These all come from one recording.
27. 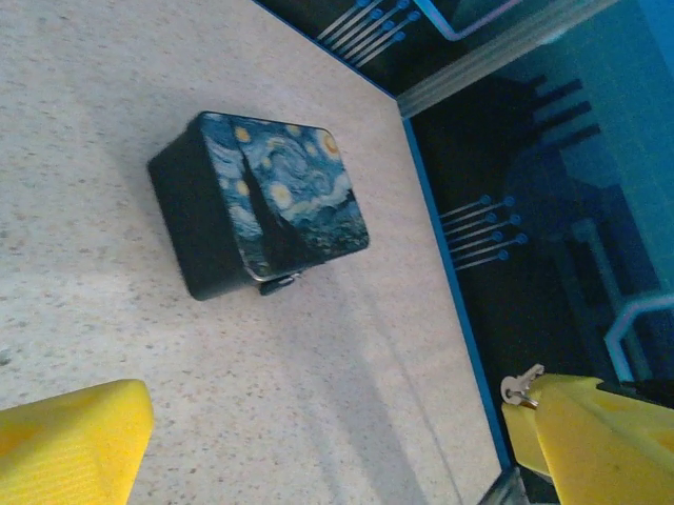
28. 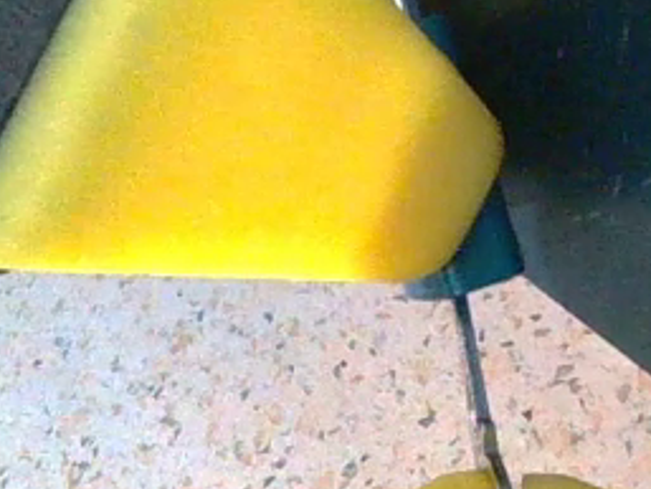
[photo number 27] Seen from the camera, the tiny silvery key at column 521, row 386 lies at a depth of 20.0 centimetres.
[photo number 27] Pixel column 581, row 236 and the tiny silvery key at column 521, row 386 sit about 58.4 centimetres from each other.
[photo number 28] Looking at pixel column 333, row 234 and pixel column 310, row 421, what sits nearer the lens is pixel column 333, row 234.
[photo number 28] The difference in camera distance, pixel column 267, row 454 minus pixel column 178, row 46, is 13.6 centimetres.
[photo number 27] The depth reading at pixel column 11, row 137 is 25.7 centimetres.
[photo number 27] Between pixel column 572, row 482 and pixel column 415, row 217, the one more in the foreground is pixel column 572, row 482.
